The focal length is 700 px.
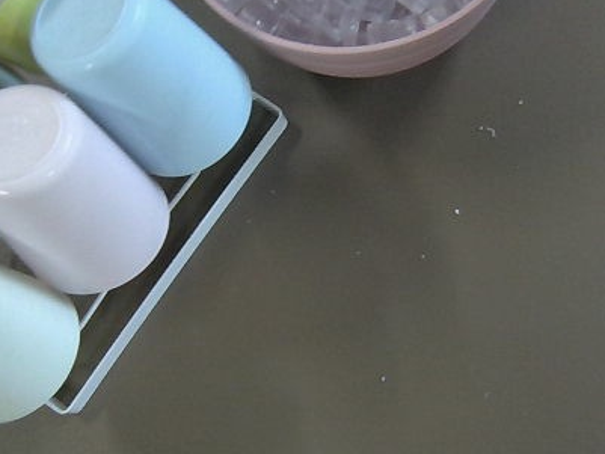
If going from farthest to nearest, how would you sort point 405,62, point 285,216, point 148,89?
1. point 285,216
2. point 405,62
3. point 148,89

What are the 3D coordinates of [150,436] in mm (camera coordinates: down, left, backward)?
(126, 91, -423)

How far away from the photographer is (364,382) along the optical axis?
0.405 m

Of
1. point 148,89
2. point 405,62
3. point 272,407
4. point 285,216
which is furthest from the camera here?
point 285,216

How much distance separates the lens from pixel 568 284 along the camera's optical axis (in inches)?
15.54

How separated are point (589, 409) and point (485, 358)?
6.4 cm

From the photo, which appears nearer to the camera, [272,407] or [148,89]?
[148,89]

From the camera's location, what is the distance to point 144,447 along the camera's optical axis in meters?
0.423

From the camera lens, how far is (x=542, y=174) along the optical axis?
1.359 feet

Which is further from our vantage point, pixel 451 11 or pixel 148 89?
pixel 451 11

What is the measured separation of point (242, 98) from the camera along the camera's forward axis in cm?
36.2

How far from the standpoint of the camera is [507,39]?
440 mm

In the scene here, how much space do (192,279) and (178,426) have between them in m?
0.089

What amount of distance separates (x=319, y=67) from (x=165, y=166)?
3.87 inches

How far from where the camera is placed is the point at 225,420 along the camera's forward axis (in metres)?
0.417

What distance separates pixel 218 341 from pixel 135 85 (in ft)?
0.570

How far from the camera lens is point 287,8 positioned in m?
0.416

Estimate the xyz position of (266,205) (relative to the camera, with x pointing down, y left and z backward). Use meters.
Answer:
(-0.013, 0.022, -0.445)

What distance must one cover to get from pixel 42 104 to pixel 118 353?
0.184 meters

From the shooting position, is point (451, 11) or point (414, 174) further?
point (414, 174)

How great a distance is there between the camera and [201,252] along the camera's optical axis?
0.446 meters

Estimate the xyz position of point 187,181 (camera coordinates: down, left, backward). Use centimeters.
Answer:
(-2.8, 7.0, -44.9)

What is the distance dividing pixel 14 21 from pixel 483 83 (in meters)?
0.261
